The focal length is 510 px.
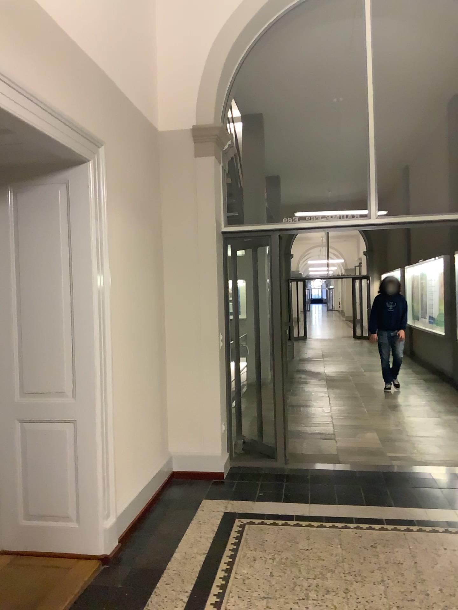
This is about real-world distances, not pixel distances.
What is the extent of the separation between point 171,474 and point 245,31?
3853mm

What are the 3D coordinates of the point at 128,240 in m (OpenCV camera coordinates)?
(-0.70, -0.41, 3.57)

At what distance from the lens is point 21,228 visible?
304 centimetres

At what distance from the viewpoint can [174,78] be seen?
4.40 m

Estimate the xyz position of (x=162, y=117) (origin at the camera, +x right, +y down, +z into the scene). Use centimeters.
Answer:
(-57, -159, 443)

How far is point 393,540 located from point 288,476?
4.12ft

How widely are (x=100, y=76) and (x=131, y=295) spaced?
143 cm

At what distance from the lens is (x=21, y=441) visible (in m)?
3.05

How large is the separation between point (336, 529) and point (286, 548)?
0.43m

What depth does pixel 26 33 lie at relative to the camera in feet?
7.62

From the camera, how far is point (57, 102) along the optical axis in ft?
8.32

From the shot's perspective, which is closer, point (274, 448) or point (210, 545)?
point (210, 545)

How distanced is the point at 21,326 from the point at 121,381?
0.73 m

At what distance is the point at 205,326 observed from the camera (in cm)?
433

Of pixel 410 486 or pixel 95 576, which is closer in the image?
pixel 95 576

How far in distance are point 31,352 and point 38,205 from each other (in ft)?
2.90

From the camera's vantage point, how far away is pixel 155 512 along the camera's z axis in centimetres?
366

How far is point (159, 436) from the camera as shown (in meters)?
4.33

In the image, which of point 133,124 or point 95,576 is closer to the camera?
point 95,576

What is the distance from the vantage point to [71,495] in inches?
118

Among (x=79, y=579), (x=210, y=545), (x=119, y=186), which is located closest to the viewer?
(x=79, y=579)

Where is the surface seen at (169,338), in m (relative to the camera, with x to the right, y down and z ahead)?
(-0.51, 0.35, 4.43)

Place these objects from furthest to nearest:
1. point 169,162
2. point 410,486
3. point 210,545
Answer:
point 169,162 → point 410,486 → point 210,545
